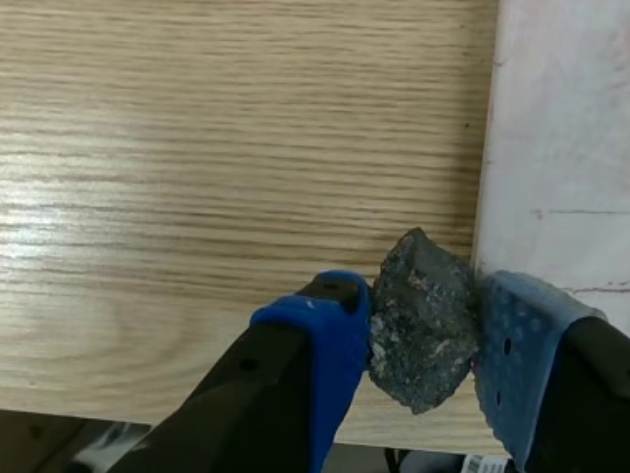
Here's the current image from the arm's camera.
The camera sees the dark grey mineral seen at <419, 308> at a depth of 13 cm.
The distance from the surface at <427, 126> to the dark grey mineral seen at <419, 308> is 4 cm.
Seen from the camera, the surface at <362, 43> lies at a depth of 11 cm.
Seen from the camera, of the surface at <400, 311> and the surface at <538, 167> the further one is the surface at <400, 311>.
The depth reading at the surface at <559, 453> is 11 cm.
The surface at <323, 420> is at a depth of 12 cm.
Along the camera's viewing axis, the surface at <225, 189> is 12 cm out.
